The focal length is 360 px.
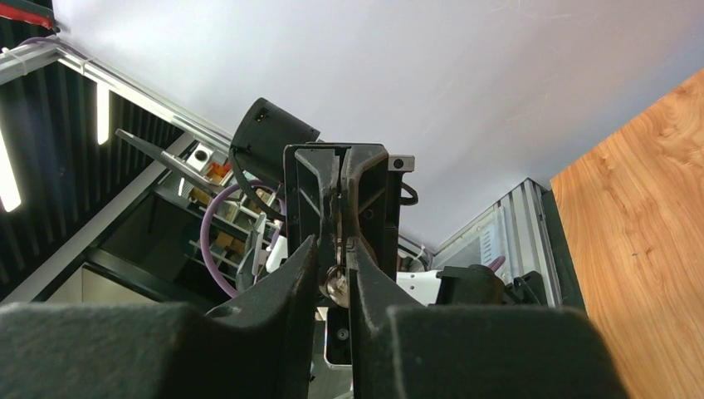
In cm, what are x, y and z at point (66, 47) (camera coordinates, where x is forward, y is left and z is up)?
(71.7, 57.1, 30.3)

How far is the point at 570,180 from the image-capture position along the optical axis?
56.6 cm

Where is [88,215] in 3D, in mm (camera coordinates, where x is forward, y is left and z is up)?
(3795, 2791, -196)

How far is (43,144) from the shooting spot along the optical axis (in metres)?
2.869

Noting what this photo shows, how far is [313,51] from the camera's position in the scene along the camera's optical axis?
61.1 cm

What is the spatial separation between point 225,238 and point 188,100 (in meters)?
4.216

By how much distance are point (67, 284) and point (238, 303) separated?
15.230 feet

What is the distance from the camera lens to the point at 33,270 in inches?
135.08

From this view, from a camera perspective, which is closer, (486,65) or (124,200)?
(486,65)

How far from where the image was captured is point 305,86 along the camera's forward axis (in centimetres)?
65.7

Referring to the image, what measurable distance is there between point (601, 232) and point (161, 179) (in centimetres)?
466.9

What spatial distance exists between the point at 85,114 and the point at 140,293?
202.5 centimetres

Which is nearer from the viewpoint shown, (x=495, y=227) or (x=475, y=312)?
(x=475, y=312)

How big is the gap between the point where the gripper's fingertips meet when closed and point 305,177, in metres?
0.060

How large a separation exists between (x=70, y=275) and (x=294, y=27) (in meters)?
4.213

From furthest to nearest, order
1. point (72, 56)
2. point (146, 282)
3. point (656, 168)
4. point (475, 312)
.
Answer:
point (146, 282)
point (72, 56)
point (656, 168)
point (475, 312)

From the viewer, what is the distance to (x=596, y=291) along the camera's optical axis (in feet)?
1.400

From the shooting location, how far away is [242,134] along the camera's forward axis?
10.96 inches

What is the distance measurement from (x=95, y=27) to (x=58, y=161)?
3.137 meters

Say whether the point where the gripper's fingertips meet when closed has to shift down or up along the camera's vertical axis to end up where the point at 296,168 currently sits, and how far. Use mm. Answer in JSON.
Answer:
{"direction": "up", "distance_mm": 36}

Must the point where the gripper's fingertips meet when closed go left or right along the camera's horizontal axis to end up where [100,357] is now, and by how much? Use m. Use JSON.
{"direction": "left", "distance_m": 0.016}

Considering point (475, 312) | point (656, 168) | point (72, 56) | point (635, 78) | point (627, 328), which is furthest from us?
point (72, 56)

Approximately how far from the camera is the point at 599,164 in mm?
526

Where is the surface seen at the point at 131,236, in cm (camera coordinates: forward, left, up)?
(410.7, 251.3, -45.2)

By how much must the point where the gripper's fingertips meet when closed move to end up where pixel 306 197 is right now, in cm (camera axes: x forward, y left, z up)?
(5.2, 1.8, 2.0)

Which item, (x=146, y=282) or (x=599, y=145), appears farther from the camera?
(x=146, y=282)

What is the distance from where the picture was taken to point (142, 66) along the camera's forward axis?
0.722m
